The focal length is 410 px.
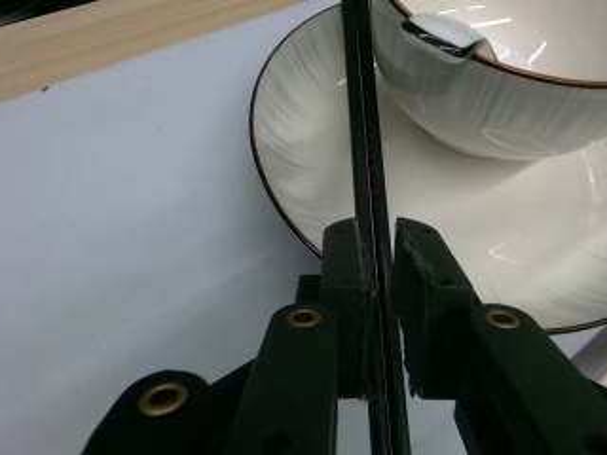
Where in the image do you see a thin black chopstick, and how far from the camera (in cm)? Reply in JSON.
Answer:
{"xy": [363, 133], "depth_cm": 12.1}

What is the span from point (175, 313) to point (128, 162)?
0.252ft

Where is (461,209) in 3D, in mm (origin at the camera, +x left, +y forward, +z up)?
(-67, 168, 8)

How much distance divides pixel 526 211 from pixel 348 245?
0.383ft

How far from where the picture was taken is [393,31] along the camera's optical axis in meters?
0.13

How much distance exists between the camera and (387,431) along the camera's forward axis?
8.3 cm

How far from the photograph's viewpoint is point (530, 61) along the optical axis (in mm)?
177

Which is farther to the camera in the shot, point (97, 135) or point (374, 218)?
point (97, 135)

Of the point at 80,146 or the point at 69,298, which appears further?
the point at 80,146

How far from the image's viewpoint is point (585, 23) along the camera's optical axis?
0.540 ft

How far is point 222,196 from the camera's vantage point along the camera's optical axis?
0.593ft

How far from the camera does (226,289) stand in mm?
160

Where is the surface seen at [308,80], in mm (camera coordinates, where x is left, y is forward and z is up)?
(-3, 193, 69)

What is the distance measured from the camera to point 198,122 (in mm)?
203

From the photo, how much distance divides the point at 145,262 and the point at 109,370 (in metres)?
0.04

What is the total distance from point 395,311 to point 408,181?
98 millimetres

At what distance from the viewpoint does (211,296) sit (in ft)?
0.52
